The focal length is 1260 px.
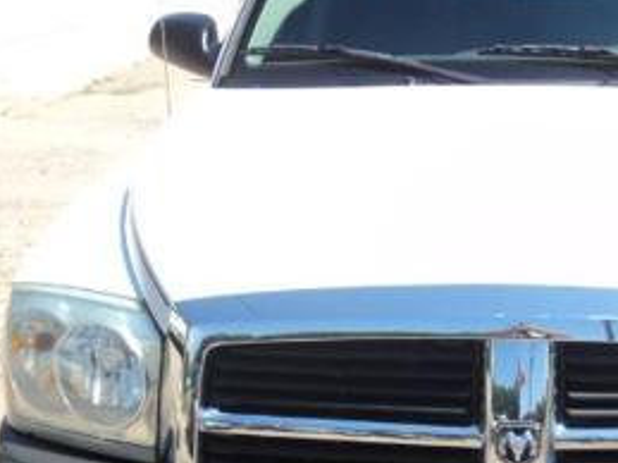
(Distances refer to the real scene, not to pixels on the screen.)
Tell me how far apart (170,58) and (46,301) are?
1949 millimetres

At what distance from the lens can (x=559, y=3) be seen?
358cm

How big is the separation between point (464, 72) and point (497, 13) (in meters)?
0.35

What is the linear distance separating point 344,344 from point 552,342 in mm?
340

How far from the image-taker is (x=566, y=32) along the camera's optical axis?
347 cm

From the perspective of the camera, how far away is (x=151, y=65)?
16.6 meters

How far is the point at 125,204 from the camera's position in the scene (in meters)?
2.67

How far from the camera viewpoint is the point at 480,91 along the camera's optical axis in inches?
121

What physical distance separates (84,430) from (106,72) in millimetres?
14184

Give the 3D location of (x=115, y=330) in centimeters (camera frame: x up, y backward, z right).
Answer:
(-17, -225, -33)

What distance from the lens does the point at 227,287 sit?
215 cm

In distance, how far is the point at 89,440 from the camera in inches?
89.8

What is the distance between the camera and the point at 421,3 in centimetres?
360

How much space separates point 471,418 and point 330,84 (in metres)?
1.45

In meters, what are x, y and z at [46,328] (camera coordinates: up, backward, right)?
(-0.18, -2.34, -0.47)

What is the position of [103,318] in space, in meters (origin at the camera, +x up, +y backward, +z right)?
(-0.15, -2.27, -0.36)

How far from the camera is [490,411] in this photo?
2013mm

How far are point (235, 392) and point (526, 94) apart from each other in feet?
4.19
